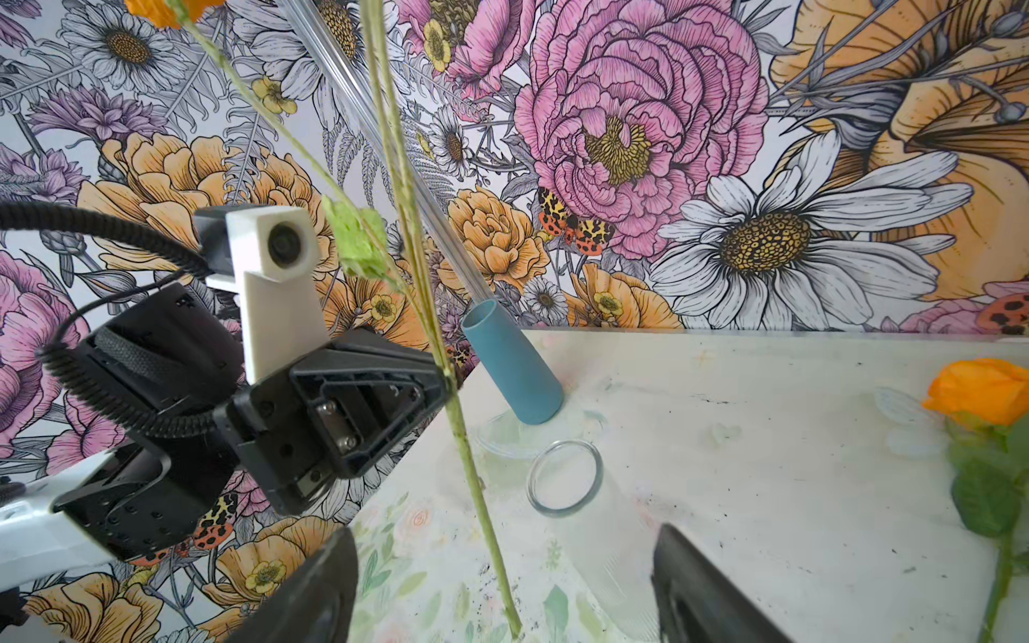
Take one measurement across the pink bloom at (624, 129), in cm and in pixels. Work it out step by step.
Actual size ≈ 33.5 cm
Edge pixels: (518, 129), (761, 129)
Size in the image = 761 - 518 = 243 px
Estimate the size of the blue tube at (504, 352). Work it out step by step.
Actual size ≈ 22.3 cm
Edge pixels: (472, 307), (551, 417)
Size in the image = √((551 - 472)² + (417 - 307)²) = 135 px
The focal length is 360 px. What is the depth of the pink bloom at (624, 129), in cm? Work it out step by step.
Distance = focal length × actual size / size in the image = 360 × 33.5 / 243 = 49.6 cm
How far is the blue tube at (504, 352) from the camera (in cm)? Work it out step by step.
Distance = focal length × actual size / size in the image = 360 × 22.3 / 135 = 59.5 cm
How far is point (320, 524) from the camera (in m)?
0.739
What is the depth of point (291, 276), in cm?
18.4
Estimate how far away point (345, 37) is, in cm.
67.9
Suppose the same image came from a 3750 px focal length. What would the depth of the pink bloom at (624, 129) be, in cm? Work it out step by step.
Distance = focal length × actual size / size in the image = 3750 × 33.5 / 243 = 517.0 cm
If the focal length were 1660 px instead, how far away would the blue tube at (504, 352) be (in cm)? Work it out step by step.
Distance = focal length × actual size / size in the image = 1660 × 22.3 / 135 = 274.2 cm
